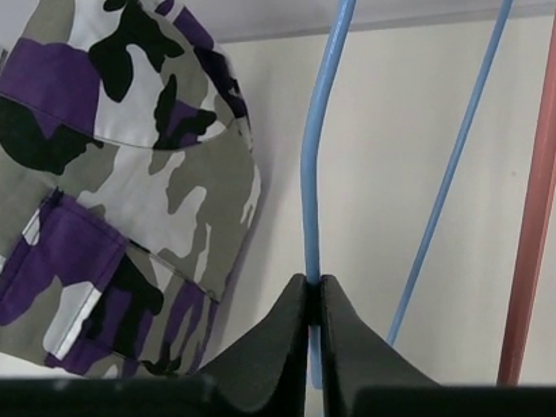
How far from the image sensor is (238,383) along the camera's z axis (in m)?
0.074

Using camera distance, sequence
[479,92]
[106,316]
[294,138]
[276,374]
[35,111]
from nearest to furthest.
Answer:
[276,374] < [35,111] < [106,316] < [479,92] < [294,138]

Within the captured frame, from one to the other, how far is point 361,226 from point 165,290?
0.676 ft

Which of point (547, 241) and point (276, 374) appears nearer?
point (276, 374)

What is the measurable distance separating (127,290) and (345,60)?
36.2cm

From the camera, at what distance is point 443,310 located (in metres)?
0.467

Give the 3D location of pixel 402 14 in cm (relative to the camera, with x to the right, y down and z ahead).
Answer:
(14.0, -21.9, 58.9)

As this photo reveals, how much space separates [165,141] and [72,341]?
6.09 inches

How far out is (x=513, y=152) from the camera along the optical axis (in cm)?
48.5

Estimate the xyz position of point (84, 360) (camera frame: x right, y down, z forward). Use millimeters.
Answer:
(-130, 103, 366)

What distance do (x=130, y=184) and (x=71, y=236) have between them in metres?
0.057

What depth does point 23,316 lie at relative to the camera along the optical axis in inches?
12.94

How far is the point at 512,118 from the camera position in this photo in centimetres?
49.7

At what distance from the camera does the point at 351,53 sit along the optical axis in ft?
1.976

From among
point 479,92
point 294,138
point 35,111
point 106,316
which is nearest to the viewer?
point 35,111

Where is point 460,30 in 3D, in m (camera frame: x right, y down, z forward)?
(0.194, -0.190, 0.551)

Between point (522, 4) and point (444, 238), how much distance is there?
26.4 cm

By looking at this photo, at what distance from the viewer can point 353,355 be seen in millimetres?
86

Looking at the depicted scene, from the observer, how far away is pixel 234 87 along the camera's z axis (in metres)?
0.478

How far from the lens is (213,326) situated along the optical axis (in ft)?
1.832

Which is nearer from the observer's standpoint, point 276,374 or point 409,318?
point 276,374

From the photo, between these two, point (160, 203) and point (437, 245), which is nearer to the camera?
point (160, 203)

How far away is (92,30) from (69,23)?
14mm
